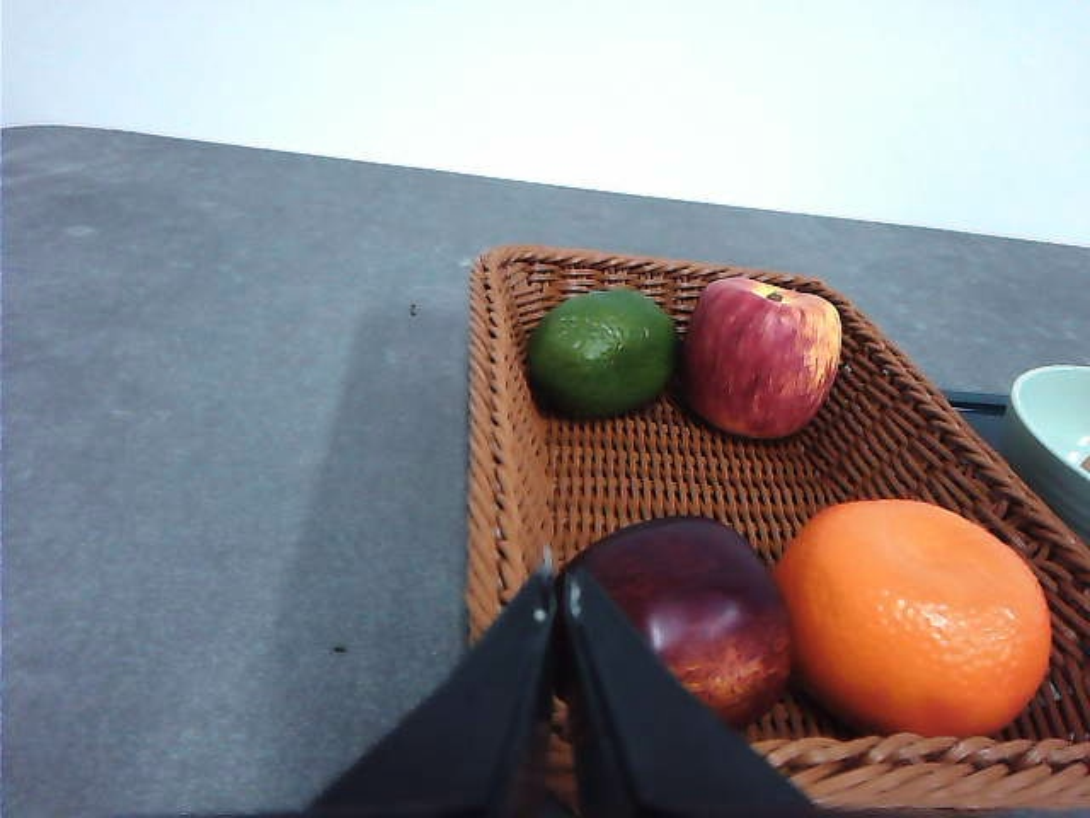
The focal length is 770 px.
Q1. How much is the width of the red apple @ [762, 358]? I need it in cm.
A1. 6.8 centimetres wide.

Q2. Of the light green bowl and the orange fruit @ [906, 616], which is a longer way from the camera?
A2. The light green bowl.

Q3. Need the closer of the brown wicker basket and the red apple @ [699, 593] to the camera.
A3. The red apple is closer to the camera.

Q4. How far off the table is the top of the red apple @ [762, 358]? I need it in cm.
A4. Its top is 8.0 centimetres up.

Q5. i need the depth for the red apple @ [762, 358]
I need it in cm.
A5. About 33.4 centimetres from the camera.

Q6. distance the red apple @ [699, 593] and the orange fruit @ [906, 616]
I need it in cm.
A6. 5.9 centimetres

